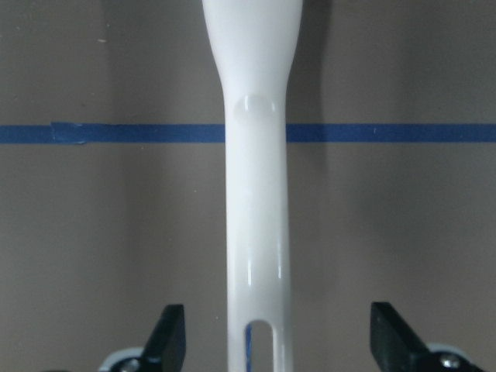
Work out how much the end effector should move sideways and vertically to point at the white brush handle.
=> 1.1 cm left, 12.0 cm up
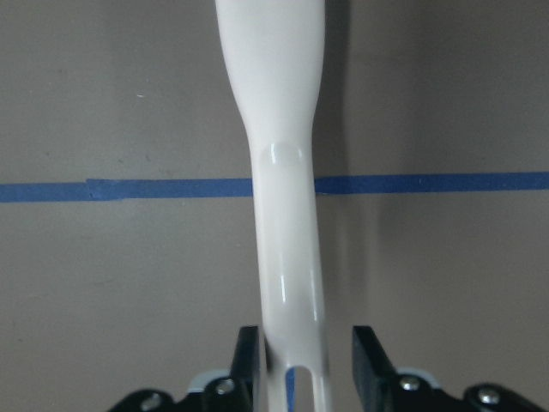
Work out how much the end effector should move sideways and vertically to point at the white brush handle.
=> 1.4 cm left, 12.2 cm up
